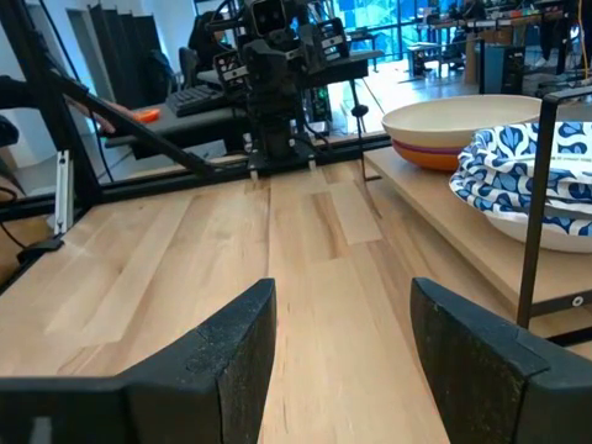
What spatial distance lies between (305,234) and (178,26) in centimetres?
493.2

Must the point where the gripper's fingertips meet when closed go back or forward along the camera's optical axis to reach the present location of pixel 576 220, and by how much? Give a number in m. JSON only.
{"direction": "forward", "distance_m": 0.149}

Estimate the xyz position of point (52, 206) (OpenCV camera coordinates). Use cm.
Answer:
(-45.1, -2.9, 75.3)

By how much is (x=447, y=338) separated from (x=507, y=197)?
248 mm

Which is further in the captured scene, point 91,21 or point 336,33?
point 91,21

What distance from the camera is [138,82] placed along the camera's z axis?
482.7 centimetres

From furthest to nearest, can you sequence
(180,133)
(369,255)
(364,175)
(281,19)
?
(180,133) → (364,175) → (281,19) → (369,255)

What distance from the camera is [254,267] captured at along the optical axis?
1.499 ft

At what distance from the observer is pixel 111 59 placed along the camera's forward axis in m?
4.65

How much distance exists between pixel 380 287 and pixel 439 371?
0.30 meters

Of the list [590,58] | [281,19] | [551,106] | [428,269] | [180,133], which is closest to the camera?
[551,106]

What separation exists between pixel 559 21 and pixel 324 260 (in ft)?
17.06

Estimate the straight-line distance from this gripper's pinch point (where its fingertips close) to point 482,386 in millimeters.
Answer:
44

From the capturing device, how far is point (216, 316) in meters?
0.08

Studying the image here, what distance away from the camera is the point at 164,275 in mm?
474

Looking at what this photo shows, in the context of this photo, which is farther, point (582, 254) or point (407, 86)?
point (407, 86)

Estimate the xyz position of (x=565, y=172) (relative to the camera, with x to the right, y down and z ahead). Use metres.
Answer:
(0.178, -0.033, 0.255)

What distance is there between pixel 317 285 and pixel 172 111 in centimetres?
103.1

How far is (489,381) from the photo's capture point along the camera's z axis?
67 mm

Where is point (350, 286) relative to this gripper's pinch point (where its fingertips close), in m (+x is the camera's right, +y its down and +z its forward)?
(0.040, 0.044, 0.283)

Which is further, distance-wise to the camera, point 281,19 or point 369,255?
point 281,19

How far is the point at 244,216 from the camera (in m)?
0.59

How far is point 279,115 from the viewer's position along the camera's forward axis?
701 millimetres

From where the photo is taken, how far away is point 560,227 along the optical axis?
0.26m

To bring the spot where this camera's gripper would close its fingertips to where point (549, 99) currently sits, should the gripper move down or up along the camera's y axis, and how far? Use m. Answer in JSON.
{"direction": "up", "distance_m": 0.084}

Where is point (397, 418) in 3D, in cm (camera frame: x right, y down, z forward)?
(6.6, 12.7, 25.3)

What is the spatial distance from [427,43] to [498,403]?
5.18 metres
